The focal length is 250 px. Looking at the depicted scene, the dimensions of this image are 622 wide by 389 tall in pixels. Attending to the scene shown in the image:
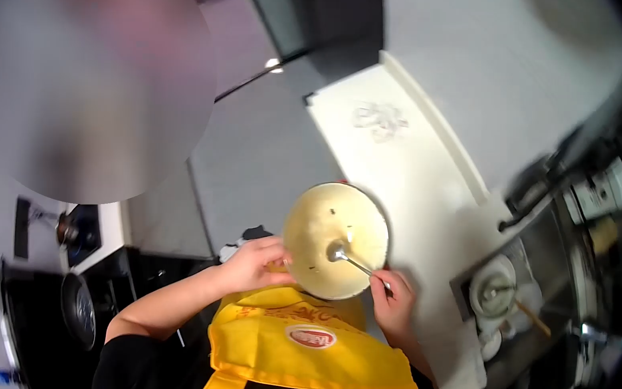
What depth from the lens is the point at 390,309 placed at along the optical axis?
0.350 m

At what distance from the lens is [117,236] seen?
75.3cm

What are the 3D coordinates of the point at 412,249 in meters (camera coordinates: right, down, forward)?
(0.224, 0.118, 0.498)

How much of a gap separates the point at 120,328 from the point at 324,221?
0.434m

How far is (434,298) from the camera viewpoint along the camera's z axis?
45.0 cm

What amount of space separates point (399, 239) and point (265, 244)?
0.994 feet

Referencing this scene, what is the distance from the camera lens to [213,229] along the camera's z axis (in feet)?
5.028

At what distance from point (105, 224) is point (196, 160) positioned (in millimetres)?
917

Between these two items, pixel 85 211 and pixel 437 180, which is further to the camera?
pixel 85 211

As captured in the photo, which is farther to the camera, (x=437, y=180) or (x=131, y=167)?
(x=131, y=167)

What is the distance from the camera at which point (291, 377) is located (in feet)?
0.642

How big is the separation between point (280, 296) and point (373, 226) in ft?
0.716

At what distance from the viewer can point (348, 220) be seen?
0.507 metres

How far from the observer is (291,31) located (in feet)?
4.873

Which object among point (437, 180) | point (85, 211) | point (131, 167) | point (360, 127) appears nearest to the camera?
point (437, 180)

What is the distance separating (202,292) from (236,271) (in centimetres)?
7.0

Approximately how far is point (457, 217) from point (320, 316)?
0.375 m

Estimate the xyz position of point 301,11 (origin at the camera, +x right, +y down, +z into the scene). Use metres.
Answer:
(-0.029, -1.133, 1.215)

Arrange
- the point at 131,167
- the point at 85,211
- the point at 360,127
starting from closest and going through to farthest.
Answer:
the point at 360,127, the point at 85,211, the point at 131,167

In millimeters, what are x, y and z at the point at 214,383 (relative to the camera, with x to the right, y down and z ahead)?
(-77, 165, 154)

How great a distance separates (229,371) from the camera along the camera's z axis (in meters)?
0.177

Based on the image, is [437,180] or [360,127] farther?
[360,127]

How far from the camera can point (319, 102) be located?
624 millimetres
